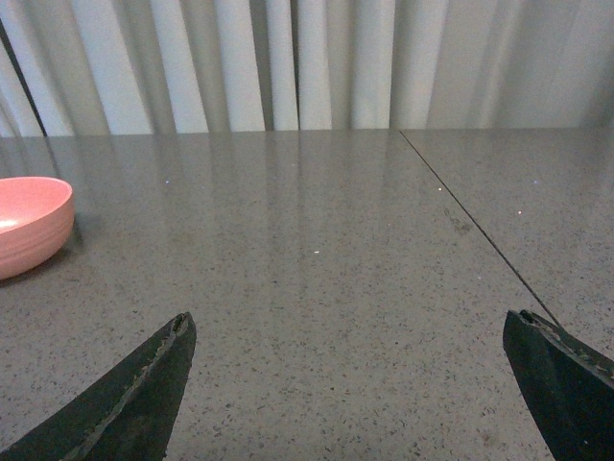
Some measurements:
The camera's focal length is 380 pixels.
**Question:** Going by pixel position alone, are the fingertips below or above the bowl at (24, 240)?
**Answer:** In the 2D image, the fingertips are below the bowl at (24, 240).

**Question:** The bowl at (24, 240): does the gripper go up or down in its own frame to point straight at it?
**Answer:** It's down.

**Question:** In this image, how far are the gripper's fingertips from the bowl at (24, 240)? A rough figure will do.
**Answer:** My estimate: 30 cm.

